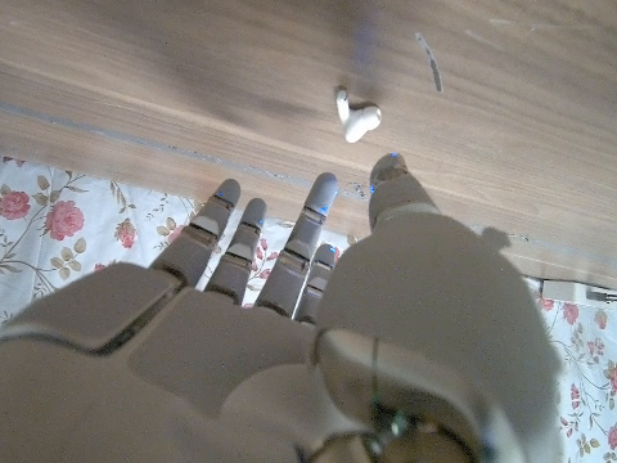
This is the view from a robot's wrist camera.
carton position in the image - No carton visible
white AirPod pixel - 357,117
